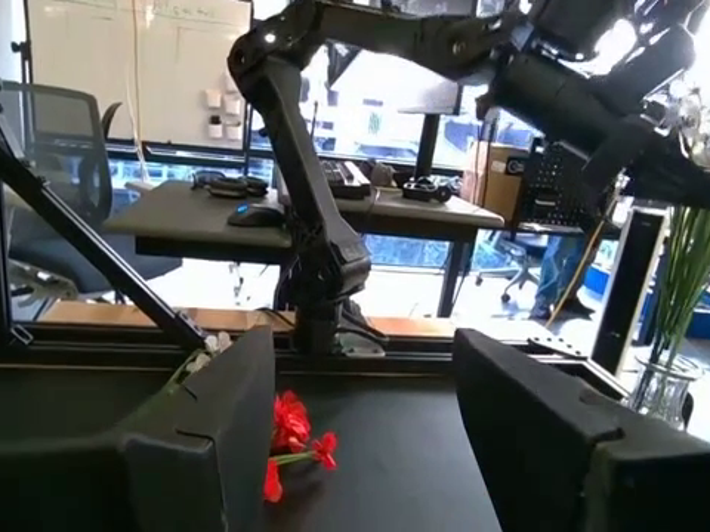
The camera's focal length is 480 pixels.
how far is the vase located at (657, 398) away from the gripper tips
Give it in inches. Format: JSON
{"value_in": 15.8}
